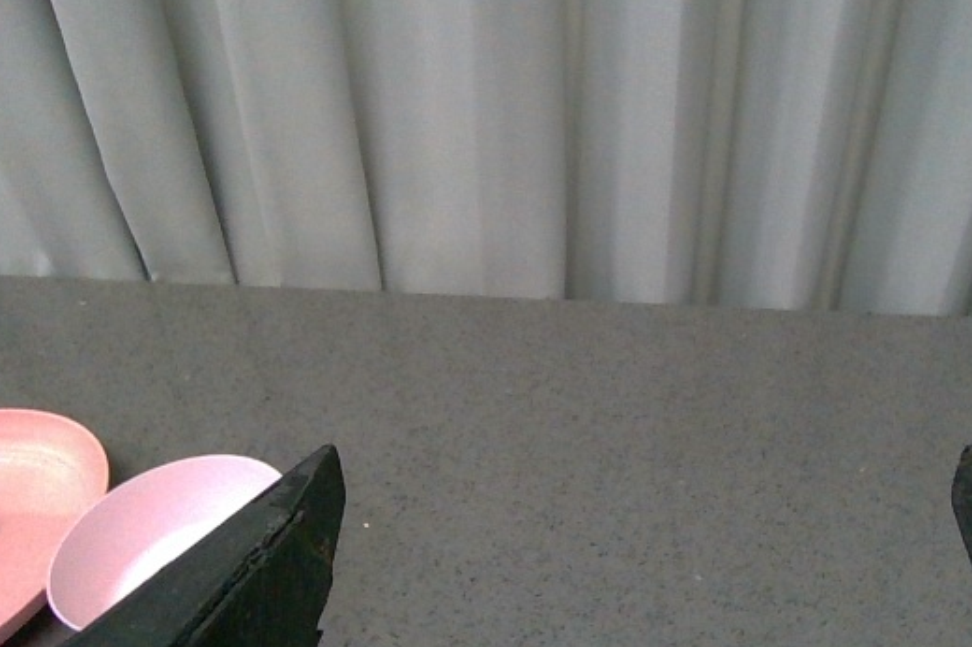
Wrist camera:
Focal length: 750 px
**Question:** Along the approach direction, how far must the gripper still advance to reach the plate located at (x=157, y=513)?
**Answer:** 235 millimetres

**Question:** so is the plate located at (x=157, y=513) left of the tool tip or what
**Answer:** yes

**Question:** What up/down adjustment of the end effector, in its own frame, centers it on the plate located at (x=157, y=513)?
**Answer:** down 257 millimetres

